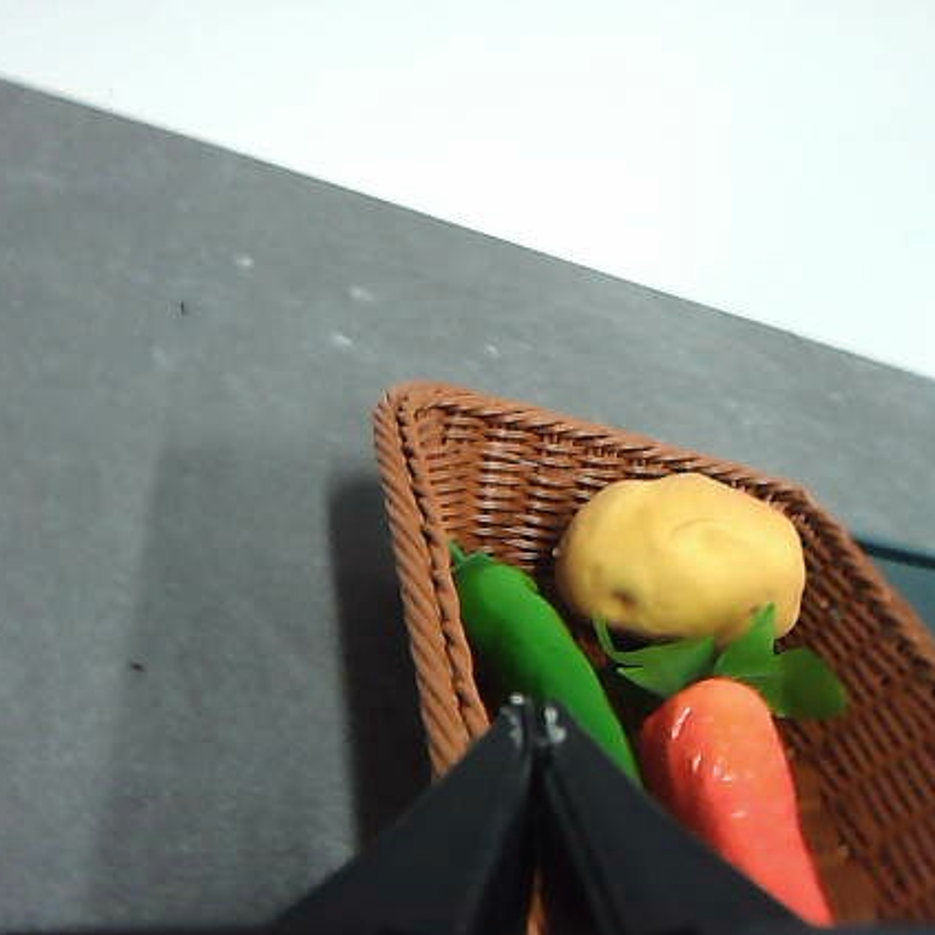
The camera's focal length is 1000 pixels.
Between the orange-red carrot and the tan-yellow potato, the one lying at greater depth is the tan-yellow potato.
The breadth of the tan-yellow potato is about 6 cm.
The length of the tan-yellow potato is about 9 cm.
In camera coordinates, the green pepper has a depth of 30 cm.
